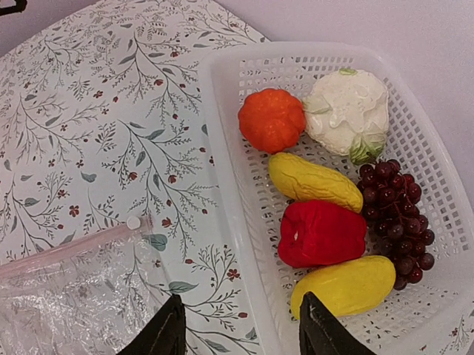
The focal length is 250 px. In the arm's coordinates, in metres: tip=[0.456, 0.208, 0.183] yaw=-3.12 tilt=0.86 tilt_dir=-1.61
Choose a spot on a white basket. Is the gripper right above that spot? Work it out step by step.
White basket: at (404, 322)
Where the gripper would land: (229, 291)
Error right in the image ≈ 0.165 m
Error up in the image ≈ -0.049 m
Image right, in the arm's axes = (cos(yaw), sin(yaw)) = (cos(-3.12), sin(-3.12)) = (-1.000, -0.022)
Image up, in the arm's axes = (-sin(yaw), cos(yaw)) = (0.022, -1.000)
Move = error right × image right + error up × image up = 0.165 × (-1.000, -0.022) + (-0.049) × (0.022, -1.000) = (-0.166, 0.045) m
New position = tip + move = (0.456, 0.208) + (-0.166, 0.045) = (0.290, 0.253) m
Distance to move = √((-0.166)² + 0.045²) = 0.172 m
Lined up (within 0.02 m)? 0.172 ≥ 0.02, so no
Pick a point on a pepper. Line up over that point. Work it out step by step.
Pepper: at (323, 233)
Where the gripper would land: (229, 291)
Error right in the image ≈ 0.083 m
Error up in the image ≈ 0.049 m
Image right, in the arm's axes = (cos(yaw), sin(yaw)) = (cos(-3.12), sin(-3.12)) = (-1.000, -0.022)
Image up, in the arm's axes = (-sin(yaw), cos(yaw)) = (0.022, -1.000)
Move = error right × image right + error up × image up = 0.083 × (-1.000, -0.022) + 0.049 × (0.022, -1.000) = (-0.082, -0.051) m
New position = tip + move = (0.456, 0.208) + (-0.082, -0.051) = (0.374, 0.157) m
Distance to move = √((-0.082)² + (-0.051)²) = 0.097 m
Already lined up (within 0.02 m)? 0.097 ≥ 0.02, so no
